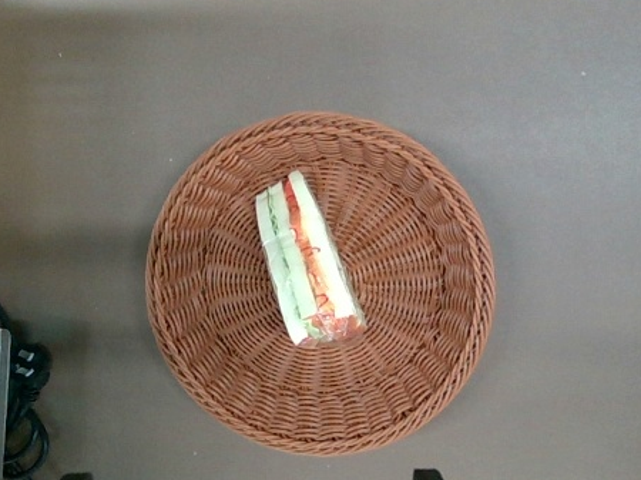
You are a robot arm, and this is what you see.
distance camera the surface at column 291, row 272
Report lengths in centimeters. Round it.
41 cm

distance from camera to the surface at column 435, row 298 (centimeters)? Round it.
49 cm

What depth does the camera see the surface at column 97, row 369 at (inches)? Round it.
21 in

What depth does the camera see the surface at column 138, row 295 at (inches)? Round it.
21 in

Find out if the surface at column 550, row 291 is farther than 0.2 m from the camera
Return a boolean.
True

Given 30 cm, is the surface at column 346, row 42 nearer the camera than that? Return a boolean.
False

